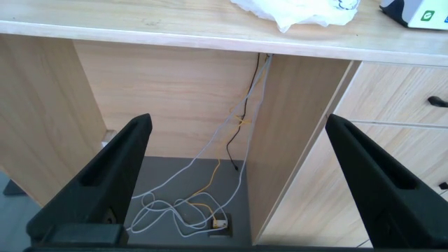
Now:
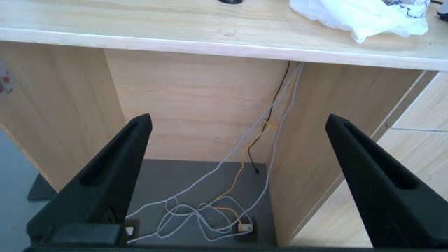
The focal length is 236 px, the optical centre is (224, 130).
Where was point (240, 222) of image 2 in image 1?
[214, 218]
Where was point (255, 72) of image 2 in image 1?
[225, 68]
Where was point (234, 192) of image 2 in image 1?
[210, 189]
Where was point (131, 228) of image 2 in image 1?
hidden
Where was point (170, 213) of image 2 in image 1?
[146, 208]
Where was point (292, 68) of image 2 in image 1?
[261, 63]
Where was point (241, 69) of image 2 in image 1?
[212, 65]
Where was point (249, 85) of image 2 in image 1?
[221, 81]
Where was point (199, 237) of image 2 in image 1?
[173, 233]
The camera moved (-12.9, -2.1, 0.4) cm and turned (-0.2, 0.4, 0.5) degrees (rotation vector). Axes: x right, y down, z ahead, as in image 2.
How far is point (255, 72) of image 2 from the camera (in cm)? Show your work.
Match in image 1: (225, 68)
Lens distortion: small
With the camera's turn undone = (225, 68) rotated by (0.2, -0.4, -0.5) degrees = (223, 67)
Parallax in x = 223 - 255 = -32 px
Pixels from centre = 223 - 224 = -1 px
Depth = (focal length · move right - pixels from centre · move ahead) / parallax = (236 · (-12.9) - (-1) · 0.4) / (-32) = (-3044.4 - (-0.4)) / (-32) = -3044 / (-32) = 95.1 cm
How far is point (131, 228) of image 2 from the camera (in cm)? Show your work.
Match in image 1: hidden, so can't triangulate
Depth by eye ≈ 111.2 cm
